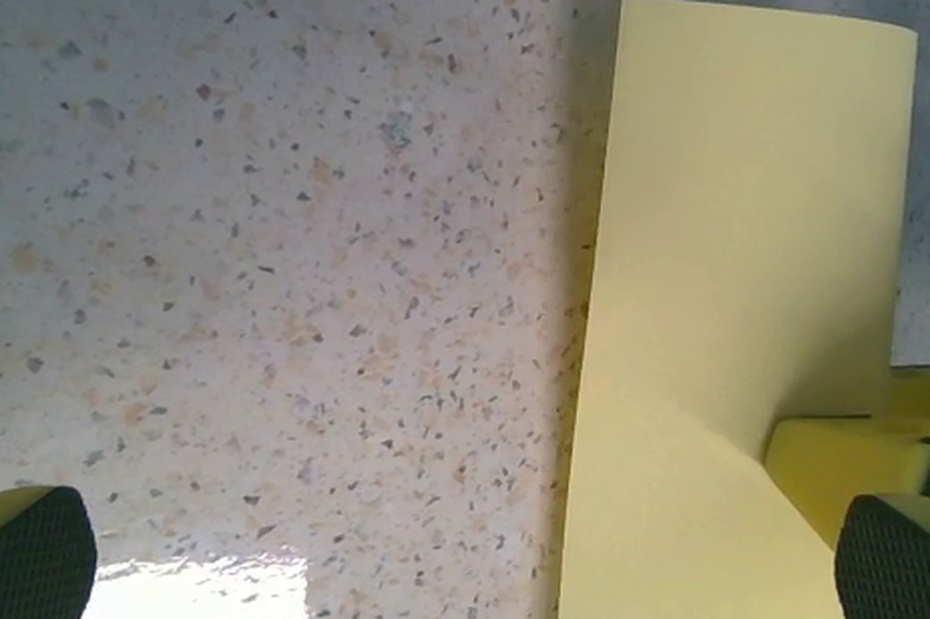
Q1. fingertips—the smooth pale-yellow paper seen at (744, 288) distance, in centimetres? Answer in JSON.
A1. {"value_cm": 12.2}

